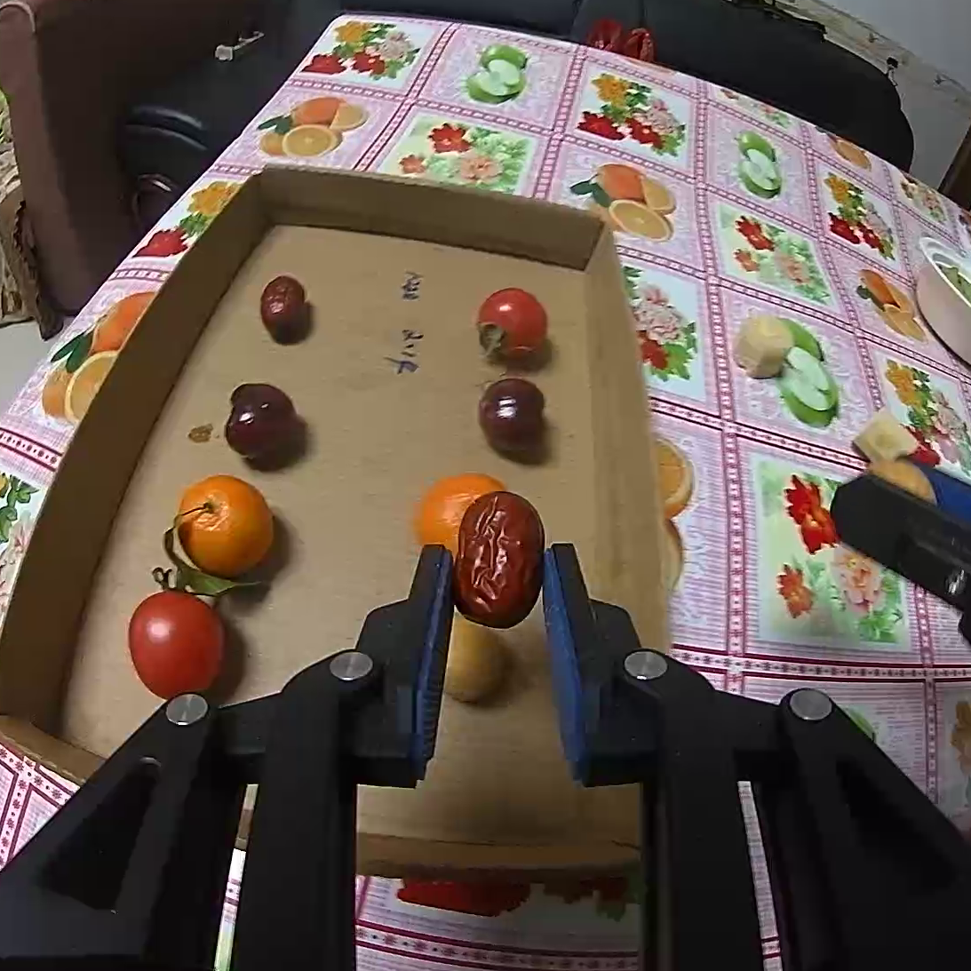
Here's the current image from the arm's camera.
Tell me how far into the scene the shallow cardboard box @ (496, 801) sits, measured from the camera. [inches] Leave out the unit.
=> 5.7
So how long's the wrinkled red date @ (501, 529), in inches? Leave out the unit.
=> 1.2
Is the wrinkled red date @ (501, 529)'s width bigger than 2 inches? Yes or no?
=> no
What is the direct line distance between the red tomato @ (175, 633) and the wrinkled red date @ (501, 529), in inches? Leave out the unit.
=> 4.0
